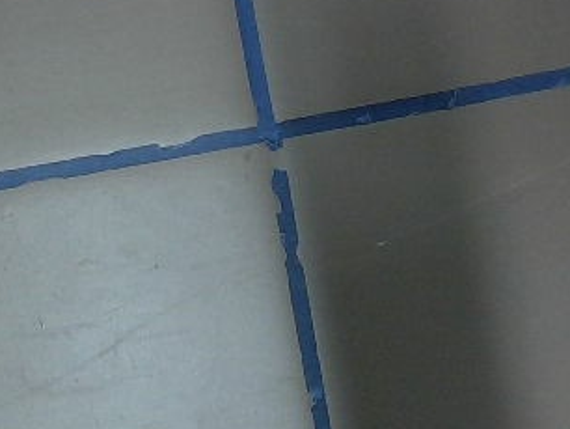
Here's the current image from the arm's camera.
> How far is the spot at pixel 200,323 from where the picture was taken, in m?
Roughly 0.503 m from the viewpoint.
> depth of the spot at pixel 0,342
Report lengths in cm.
Depth: 50.0 cm.
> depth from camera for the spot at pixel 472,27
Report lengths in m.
About 0.483 m.
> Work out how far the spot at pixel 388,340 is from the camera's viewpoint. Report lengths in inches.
Roughly 20.0 in from the viewpoint.
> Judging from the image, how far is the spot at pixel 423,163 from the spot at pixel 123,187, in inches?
Approximately 6.7 in.
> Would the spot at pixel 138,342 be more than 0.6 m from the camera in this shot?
No.
